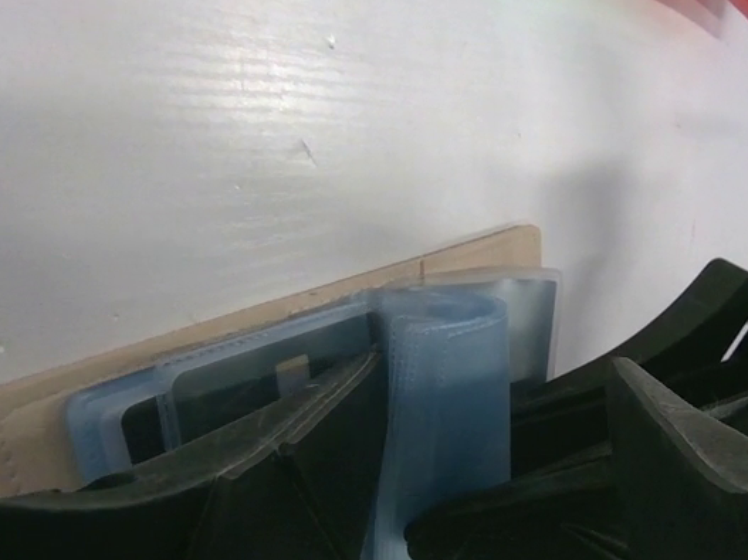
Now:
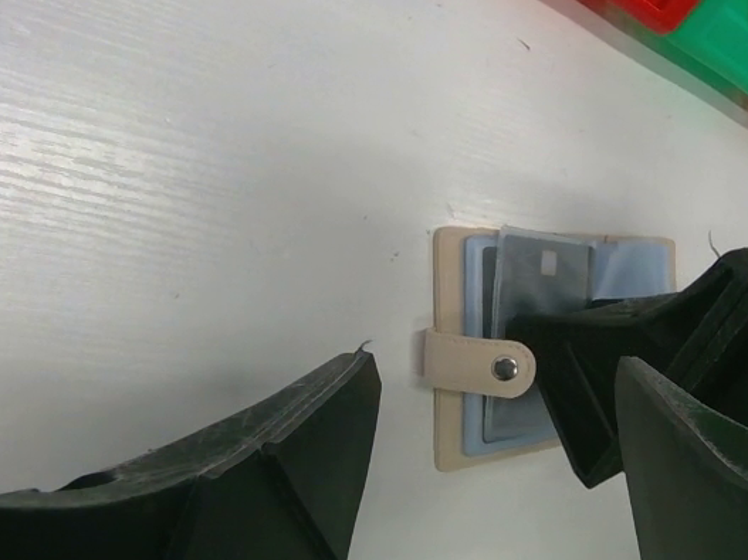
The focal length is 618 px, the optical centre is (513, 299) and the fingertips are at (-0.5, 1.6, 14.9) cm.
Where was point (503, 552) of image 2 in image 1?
out of view
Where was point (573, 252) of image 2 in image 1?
[337, 340]
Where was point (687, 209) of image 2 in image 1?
[543, 144]
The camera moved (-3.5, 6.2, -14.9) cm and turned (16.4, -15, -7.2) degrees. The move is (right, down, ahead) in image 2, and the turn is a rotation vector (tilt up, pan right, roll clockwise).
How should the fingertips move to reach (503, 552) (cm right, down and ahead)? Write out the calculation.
Match in image 1: out of view, so can't triangulate
Depth by eye ≈ 28.5 cm
Right of the camera = (x − centre x) × depth / focal length = (503 − 513) × 28.5 / 618 = -0.5 cm
Down from the camera = (y − centre y) × depth / focal length = (552 − 299) × 28.5 / 618 = 11.7 cm
From the fingertips = (right, down, depth) − fingertips = (-0.5, 11.7, 28.5) − (-0.5, 1.6, 14.9) = (0.0, 10.1, 13.6) cm
Between the fingers? no
